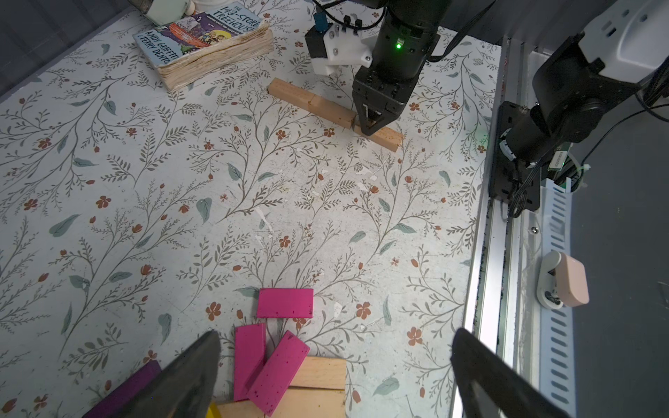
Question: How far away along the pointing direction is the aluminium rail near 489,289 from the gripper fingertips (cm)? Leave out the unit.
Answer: 15.8

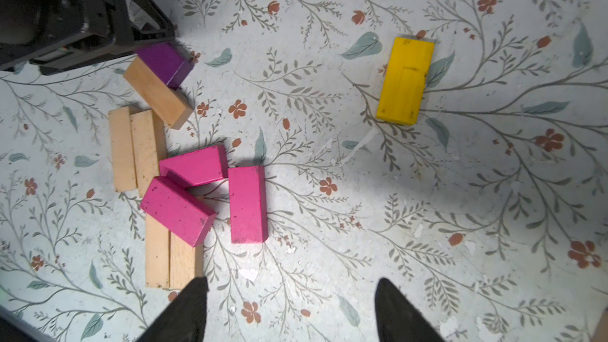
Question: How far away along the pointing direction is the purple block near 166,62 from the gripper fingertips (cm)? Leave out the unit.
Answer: 18.1

